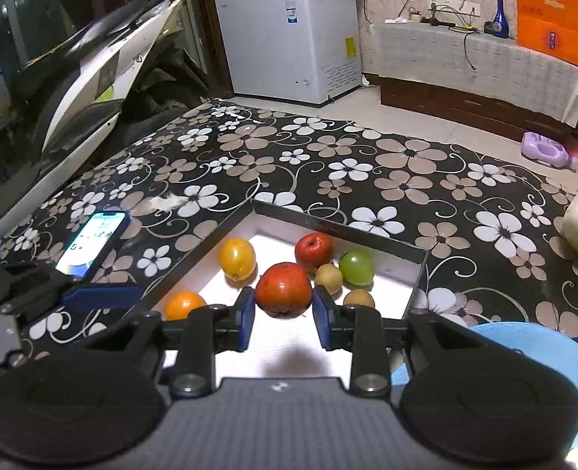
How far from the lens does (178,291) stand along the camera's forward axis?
0.823ft

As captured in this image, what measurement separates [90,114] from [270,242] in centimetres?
97.7

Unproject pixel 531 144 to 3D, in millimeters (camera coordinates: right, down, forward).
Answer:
(1156, -406, 1088)

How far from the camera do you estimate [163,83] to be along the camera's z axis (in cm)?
118.1

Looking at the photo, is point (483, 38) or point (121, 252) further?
point (483, 38)

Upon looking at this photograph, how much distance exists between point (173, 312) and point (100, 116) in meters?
1.003

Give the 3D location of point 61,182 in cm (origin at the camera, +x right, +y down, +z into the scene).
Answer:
(-78.2, -17.1, 84.6)

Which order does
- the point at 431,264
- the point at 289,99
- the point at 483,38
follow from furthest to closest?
the point at 289,99 > the point at 483,38 > the point at 431,264

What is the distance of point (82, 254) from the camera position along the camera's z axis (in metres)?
0.323

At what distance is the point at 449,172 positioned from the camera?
0.364 metres

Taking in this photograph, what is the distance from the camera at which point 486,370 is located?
0.179 ft

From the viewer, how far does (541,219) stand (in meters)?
0.274

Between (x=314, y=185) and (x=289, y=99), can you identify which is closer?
(x=314, y=185)

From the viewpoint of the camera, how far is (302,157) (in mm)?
435

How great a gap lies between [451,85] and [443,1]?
2.128 feet

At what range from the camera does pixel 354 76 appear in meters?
1.925

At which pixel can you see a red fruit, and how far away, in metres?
[284,290], 0.137 metres

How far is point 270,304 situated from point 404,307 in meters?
0.142
